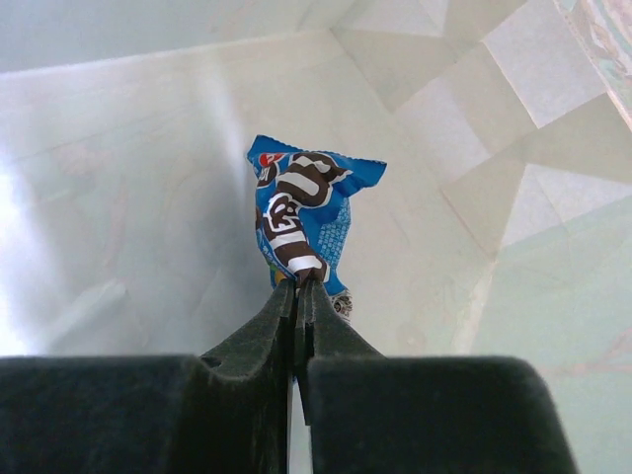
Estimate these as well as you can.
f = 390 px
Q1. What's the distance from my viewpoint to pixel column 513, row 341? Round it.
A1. 11 inches

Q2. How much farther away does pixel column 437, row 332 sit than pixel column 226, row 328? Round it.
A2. 3 inches

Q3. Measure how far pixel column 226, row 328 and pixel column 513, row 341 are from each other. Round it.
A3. 8 inches

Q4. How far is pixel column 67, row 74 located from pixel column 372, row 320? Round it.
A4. 8 inches

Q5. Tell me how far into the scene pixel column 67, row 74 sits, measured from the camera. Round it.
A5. 7 inches

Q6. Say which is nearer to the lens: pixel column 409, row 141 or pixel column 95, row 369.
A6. pixel column 95, row 369

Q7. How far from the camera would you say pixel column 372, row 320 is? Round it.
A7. 9 inches

